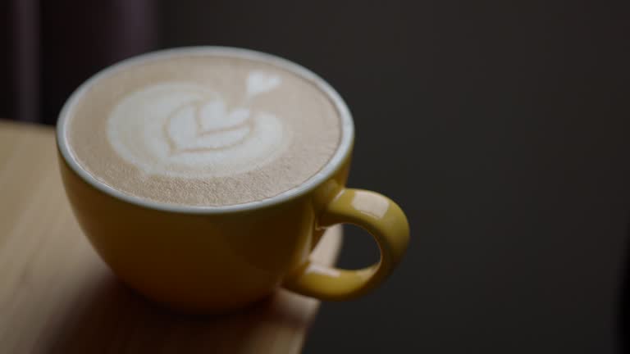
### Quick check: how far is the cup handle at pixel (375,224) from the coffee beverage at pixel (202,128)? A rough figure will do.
The direct distance between the cup handle at pixel (375,224) and the coffee beverage at pixel (202,128) works out to 73 mm.

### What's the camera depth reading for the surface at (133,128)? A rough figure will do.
In camera coordinates, the surface at (133,128) has a depth of 340 mm.

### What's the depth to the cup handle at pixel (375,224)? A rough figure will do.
The camera depth at the cup handle at pixel (375,224) is 324 mm.

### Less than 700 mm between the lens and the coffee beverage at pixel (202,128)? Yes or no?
yes

